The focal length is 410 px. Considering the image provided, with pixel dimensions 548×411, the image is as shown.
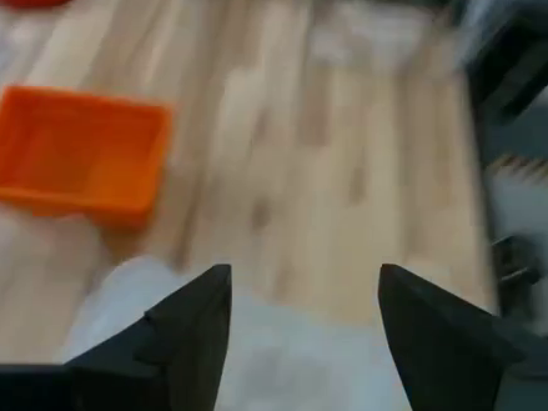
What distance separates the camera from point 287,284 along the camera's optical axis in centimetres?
40.6

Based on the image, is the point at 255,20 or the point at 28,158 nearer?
the point at 28,158

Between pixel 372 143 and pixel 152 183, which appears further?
pixel 372 143

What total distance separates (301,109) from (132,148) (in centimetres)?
20.9

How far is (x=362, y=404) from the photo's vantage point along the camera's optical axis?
1.200 ft

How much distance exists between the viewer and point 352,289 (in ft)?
1.356

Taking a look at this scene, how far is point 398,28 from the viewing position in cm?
61.1

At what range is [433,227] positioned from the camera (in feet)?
1.502

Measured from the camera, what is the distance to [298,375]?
0.369 metres

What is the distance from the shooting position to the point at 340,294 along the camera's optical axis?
409 mm

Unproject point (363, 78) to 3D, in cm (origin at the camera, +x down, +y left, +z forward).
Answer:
(-17.2, -12.2, 55.1)

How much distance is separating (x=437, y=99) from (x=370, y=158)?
0.494 ft

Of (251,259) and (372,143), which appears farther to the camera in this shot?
(372,143)

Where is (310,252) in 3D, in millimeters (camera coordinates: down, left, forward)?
(50, -38, 424)

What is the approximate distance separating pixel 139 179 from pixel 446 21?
1.739ft

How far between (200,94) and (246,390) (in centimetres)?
33.9

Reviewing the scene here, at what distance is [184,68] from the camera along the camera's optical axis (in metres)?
0.514

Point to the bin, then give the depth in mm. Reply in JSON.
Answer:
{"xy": [272, 360], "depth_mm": 372}
